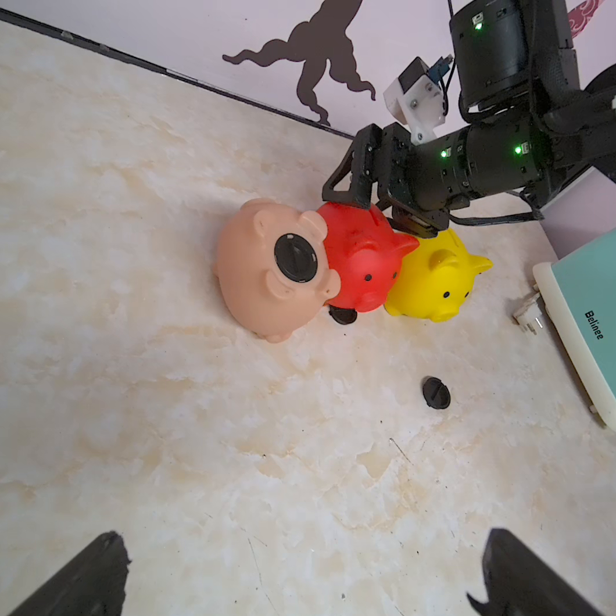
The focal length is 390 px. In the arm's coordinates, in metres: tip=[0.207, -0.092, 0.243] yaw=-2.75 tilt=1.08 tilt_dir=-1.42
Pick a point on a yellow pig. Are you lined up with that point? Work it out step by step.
Yellow pig: at (430, 292)
Going straight down, the gripper lands at: (168, 580)
Error right in the image ≈ 0.233 m
Error up in the image ≈ 0.263 m
Image right, in the arm's axes = (cos(yaw), sin(yaw)) = (cos(-2.75), sin(-2.75)) = (-0.924, -0.382)
Image up, in the arm's axes = (-sin(yaw), cos(yaw)) = (0.382, -0.924)
Move = error right · image right + error up · image up = 0.233 · (-0.924, -0.382) + 0.263 · (0.382, -0.924) = (-0.115, -0.332) m
Goal = tip + move = (0.207, -0.092) + (-0.115, -0.332) = (0.092, -0.424) m
Distance to move = √((-0.115)² + (-0.332)²) = 0.351 m
Lined up (within 0.02 m)? 0.351 ≥ 0.02, so no
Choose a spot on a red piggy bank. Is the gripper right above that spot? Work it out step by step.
Red piggy bank: at (368, 248)
Going straight down, the gripper lands at: (168, 580)
Error right in the image ≈ 0.121 m
Error up in the image ≈ 0.245 m
Image right, in the arm's axes = (cos(yaw), sin(yaw)) = (cos(-2.75), sin(-2.75)) = (-0.924, -0.382)
Image up, in the arm's axes = (-sin(yaw), cos(yaw)) = (0.382, -0.924)
Move = error right · image right + error up · image up = 0.121 · (-0.924, -0.382) + 0.245 · (0.382, -0.924) = (-0.018, -0.273) m
Goal = tip + move = (0.207, -0.092) + (-0.018, -0.273) = (0.189, -0.365) m
Distance to move = √((-0.018)² + (-0.273)²) = 0.274 m
Lined up (within 0.02 m)? 0.274 ≥ 0.02, so no
